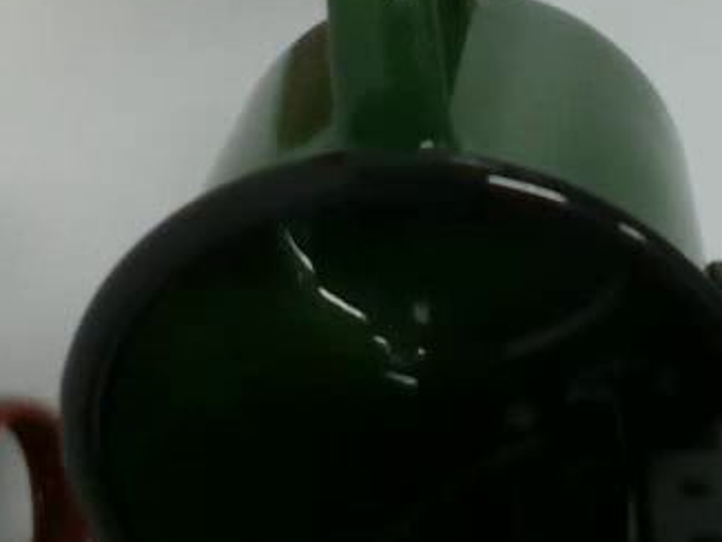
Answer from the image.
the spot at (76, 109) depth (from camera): 35 centimeters
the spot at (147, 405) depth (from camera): 19 centimeters
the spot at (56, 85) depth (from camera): 35 centimeters
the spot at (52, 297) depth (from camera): 34 centimeters
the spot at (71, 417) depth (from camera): 17 centimeters
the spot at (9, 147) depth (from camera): 35 centimeters
